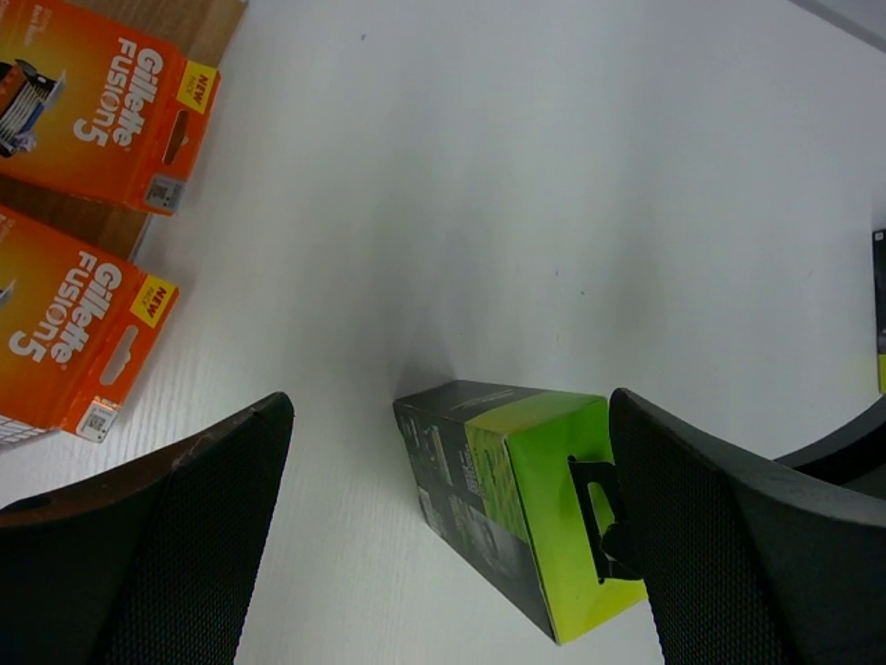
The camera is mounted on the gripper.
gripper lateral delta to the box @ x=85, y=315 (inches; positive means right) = -7.8
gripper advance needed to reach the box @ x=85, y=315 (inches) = 4.6
